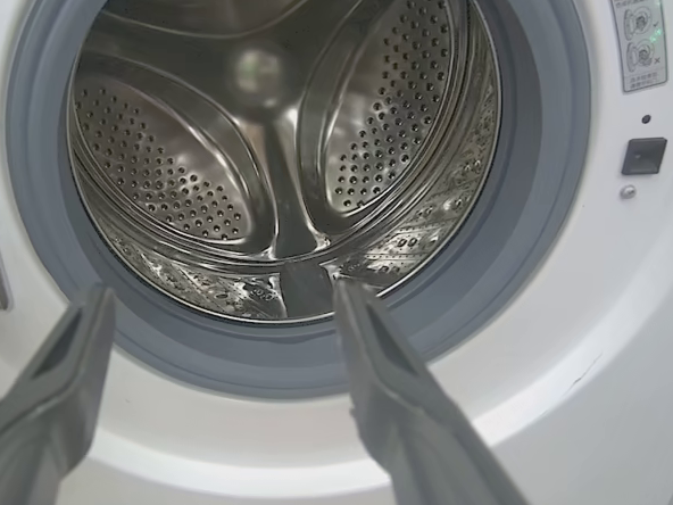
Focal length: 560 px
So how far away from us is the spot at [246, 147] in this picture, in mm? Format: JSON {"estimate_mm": 724}
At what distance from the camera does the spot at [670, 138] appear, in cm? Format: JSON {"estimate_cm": 37.4}
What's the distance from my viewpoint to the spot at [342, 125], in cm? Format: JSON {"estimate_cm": 74.2}
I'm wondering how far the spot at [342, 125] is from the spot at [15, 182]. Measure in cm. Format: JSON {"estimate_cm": 48.8}
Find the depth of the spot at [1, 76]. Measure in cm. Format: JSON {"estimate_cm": 28.7}
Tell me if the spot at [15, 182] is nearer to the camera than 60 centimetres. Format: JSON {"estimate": true}
